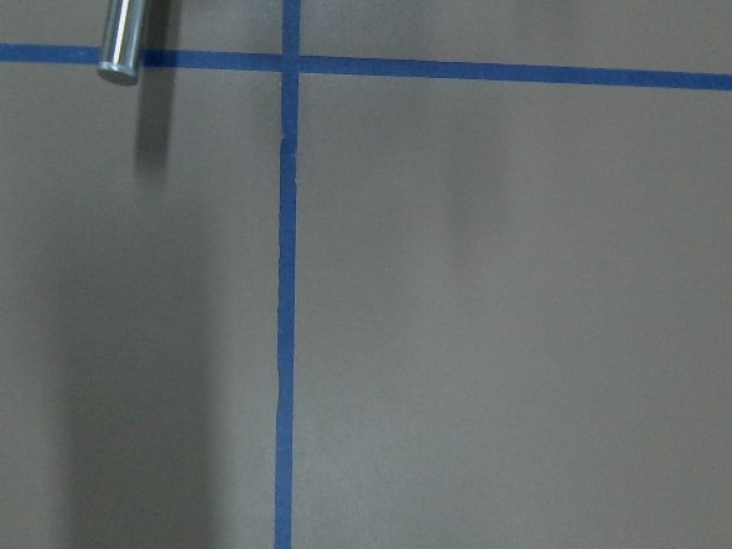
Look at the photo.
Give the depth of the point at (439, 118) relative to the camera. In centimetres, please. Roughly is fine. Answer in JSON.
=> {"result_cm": 34}
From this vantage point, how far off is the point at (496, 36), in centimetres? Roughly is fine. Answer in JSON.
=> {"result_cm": 34}
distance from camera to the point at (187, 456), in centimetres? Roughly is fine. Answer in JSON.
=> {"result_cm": 34}
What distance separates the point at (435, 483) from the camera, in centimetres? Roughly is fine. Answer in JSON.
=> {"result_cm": 35}
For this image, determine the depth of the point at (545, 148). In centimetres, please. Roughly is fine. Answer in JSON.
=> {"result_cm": 35}
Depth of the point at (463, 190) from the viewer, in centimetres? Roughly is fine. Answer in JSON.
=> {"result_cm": 34}
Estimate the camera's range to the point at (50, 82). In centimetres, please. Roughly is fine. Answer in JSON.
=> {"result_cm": 32}
